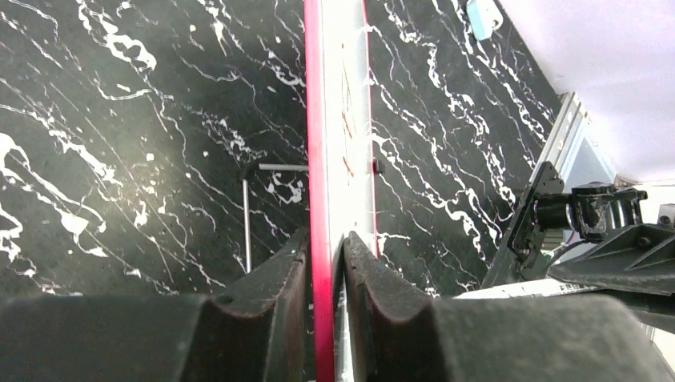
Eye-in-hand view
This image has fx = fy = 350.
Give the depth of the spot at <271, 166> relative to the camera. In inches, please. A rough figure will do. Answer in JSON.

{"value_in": 14}

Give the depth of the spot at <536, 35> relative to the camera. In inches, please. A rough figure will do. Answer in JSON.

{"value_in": 25}

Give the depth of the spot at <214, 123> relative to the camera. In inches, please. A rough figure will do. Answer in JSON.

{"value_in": 13}

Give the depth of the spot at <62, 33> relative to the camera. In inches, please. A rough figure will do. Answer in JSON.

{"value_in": 11}

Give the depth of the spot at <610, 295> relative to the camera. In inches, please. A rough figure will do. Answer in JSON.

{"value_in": 8}

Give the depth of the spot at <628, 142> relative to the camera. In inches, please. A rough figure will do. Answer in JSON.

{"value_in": 29}

